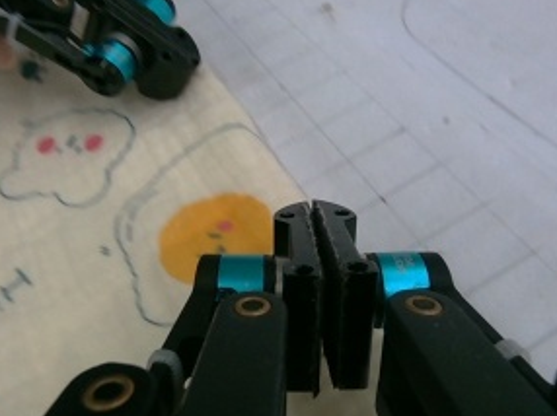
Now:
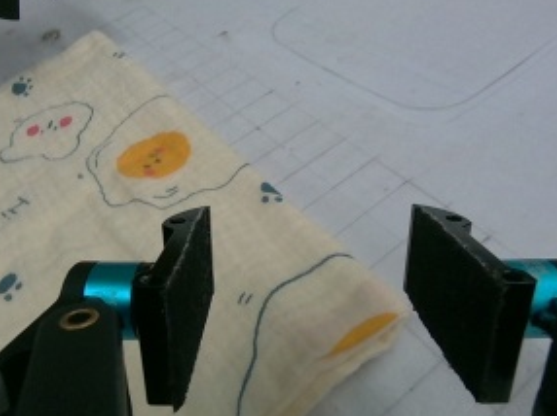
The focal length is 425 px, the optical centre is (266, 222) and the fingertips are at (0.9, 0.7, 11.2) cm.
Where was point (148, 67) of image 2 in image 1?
[214, 53]
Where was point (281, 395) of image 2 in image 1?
out of view
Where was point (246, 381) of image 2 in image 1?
out of view
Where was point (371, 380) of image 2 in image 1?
out of view
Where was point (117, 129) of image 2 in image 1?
[166, 172]
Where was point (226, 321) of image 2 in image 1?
out of view
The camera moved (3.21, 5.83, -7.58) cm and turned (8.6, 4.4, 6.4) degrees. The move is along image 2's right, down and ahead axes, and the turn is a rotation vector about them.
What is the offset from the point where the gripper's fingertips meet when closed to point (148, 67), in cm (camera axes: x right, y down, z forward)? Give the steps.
In image 1: (214, 53)
Lens distortion: small
With the camera's turn undone = (214, 53) rotated by (-8.6, -4.4, -6.4) degrees = (169, 130)
Disparity in y = 130 - 67 = 63 px
Pixels from centre = 130 - 222 = -92 px
Depth = (focal length · move down - pixels from centre · move ahead) / disparity = (425 · 5.83 - (-92) · (-7.58)) / 63 = (2477.75 - 697.36) / 63 = 1780.39 / 63 = 28.3 cm
Right of the camera ≈ -7.9 cm
Down from the camera ≈ -10.5 cm
Offset = (right, down, depth) - fingertips = (-7.9, -10.5, 28.3) - (0.9, 0.7, 11.2) = (-8.8, -11.2, 17.1) cm
Between the fingers? no
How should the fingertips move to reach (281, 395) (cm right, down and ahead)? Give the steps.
In image 1: out of view, so can't triangulate
Depth by eye ≈ 13.4 cm
Right of the camera = (x - centre x) · depth / focal length = (281 - 266) · 13.4 / 425 = 0.5 cm
Down from the camera = (y - centre y) · depth / focal length = (395 - 222) · 13.4 / 425 = 5.5 cm
Offset = (right, down, depth) - fingertips = (0.5, 5.5, 13.4) - (0.9, 0.7, 11.2) = (-0.4, 4.8, 2.2) cm
Between the fingers? no
